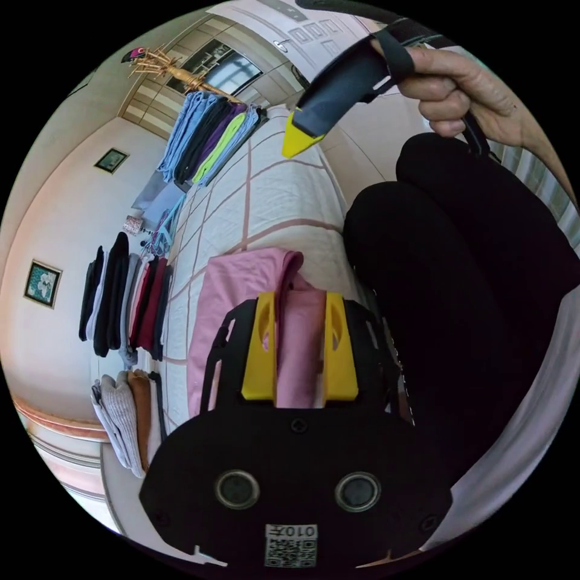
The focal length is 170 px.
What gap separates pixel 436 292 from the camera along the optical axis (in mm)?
145

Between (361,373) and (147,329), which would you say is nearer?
(361,373)

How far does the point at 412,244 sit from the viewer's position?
16.8 centimetres

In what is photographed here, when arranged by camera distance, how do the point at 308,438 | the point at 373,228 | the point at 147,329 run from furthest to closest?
the point at 147,329 > the point at 373,228 > the point at 308,438

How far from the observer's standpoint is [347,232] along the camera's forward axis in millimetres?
260

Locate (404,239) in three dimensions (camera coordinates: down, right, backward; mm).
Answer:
(-70, 140, -176)

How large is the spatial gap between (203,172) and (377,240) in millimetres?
782

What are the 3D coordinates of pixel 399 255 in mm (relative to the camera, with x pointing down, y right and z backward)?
(-50, 134, -183)

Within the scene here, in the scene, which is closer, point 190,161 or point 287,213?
point 287,213

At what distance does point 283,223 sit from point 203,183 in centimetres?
67.5

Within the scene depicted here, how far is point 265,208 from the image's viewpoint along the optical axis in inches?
11.71

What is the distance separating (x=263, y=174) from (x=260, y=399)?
0.441 meters

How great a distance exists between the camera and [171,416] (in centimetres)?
37.9

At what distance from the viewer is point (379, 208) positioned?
203 mm

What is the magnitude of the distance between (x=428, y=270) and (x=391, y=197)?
11.6 cm

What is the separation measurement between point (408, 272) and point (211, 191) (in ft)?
2.314

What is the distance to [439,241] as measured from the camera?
0.145 m

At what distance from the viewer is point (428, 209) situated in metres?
0.155

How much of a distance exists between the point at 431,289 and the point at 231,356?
7.97 inches

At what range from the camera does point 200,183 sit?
2.035 ft

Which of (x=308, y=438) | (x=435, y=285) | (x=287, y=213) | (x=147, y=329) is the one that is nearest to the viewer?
(x=308, y=438)

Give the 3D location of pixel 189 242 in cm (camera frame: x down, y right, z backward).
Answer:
(-18.9, -36.6, -52.1)

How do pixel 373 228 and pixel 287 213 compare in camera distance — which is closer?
pixel 373 228
